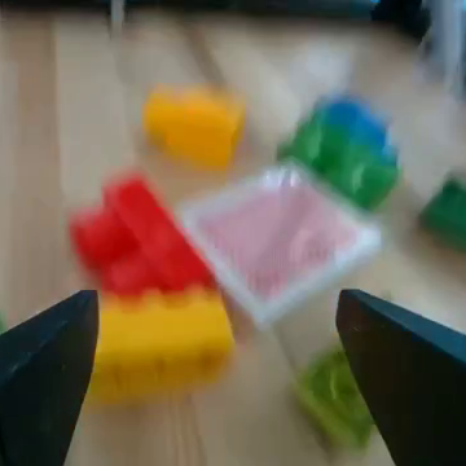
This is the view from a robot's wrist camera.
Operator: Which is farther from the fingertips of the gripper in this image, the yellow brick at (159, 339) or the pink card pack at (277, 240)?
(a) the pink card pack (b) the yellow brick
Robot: (a)
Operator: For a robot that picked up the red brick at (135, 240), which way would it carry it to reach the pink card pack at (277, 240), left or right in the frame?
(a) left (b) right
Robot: (b)
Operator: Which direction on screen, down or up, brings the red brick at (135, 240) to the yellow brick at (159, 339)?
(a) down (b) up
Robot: (a)
